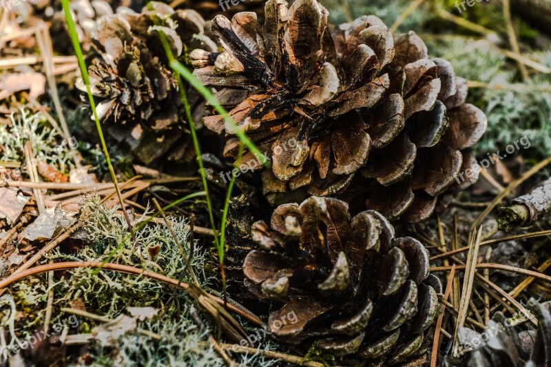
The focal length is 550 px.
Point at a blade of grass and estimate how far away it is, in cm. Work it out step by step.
Position in the image: (240, 134)
Edge pixels: (157, 24), (225, 299)
Size in the image = sqrt((225 - 157)^2 + (299 - 24)^2) = 283 px
Actual size ≈ 6.0 cm
Distance from the camera = focal length * actual size / size in the image = 550 * 6.0 / 283 = 11.7 cm
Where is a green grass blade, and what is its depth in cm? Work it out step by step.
Position in the image: (193, 134)
Edge pixels: (150, 6), (218, 250)
Size in the image = sqrt((218 - 150)^2 + (250 - 6)^2) = 253 px
Actual size ≈ 5.9 cm
Distance from the camera = focal length * actual size / size in the image = 550 * 5.9 / 253 = 12.8 cm
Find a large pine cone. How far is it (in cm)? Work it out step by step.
Position in the image: (344, 282)
Edge pixels: (253, 234), (430, 328)
Size in the image = sqrt((430 - 253)^2 + (328 - 234)^2) = 200 px
Actual size ≈ 4.8 cm
Distance from the camera = focal length * actual size / size in the image = 550 * 4.8 / 200 = 13.2 cm
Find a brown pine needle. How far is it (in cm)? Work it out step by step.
Position in the image: (467, 284)
Edge pixels: (454, 354), (481, 227)
Size in the image = sqrt((481 - 454)^2 + (354 - 227)^2) = 130 px
Actual size ≈ 3.5 cm
Distance from the camera = focal length * actual size / size in the image = 550 * 3.5 / 130 = 14.8 cm
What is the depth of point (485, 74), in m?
0.205
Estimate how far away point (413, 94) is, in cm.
15.2
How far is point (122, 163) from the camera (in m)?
0.176
